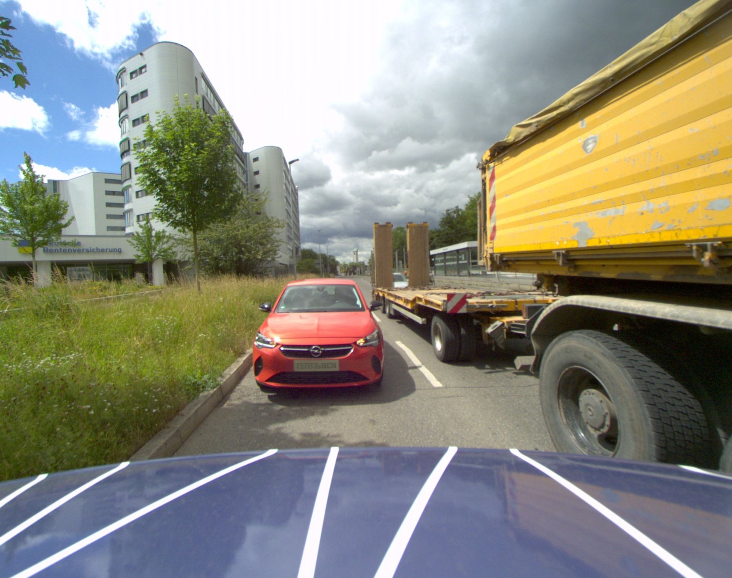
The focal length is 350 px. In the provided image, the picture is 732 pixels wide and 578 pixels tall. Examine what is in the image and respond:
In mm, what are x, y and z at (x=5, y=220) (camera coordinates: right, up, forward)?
(-16756, 3137, 14649)

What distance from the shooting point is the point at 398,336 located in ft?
29.3

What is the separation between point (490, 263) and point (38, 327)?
7.56 metres

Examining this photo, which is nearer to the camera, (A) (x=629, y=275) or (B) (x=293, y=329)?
(A) (x=629, y=275)

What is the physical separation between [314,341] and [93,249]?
127ft

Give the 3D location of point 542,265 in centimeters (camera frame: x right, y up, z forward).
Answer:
(130, 18, 272)

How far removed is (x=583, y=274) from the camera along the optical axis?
241cm

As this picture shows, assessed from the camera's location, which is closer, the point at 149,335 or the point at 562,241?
the point at 562,241

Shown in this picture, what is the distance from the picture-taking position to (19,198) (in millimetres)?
13969

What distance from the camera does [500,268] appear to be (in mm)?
3585

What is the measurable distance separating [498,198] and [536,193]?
0.65 meters

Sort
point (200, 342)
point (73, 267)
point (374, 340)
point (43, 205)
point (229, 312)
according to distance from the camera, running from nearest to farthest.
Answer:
point (374, 340)
point (200, 342)
point (229, 312)
point (43, 205)
point (73, 267)

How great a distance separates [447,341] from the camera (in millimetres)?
5486

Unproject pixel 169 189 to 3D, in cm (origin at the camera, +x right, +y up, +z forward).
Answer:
(-607, 306, 1010)

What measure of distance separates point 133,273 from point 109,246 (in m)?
8.08

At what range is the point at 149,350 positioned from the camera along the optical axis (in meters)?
5.30

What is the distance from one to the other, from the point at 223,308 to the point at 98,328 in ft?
7.39

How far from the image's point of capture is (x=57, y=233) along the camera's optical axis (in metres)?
14.6

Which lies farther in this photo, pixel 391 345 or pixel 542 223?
pixel 391 345

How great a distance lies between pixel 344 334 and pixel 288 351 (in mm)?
751

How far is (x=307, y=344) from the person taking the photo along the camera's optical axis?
417 centimetres

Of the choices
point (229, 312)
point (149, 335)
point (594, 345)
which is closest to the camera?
point (594, 345)

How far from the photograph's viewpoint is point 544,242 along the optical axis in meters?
2.67
